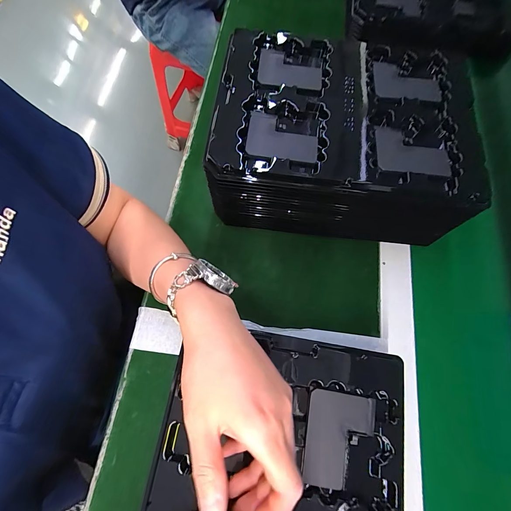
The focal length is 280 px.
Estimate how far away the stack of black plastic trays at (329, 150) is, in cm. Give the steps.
Edges: (204, 155), (484, 155)
Actual span ~ 36.5 cm
Apparent span = 484 - 204 = 280 px
Distance = focal length * actual span / apparent span = 280 * 36.5 / 280 = 36.5 cm
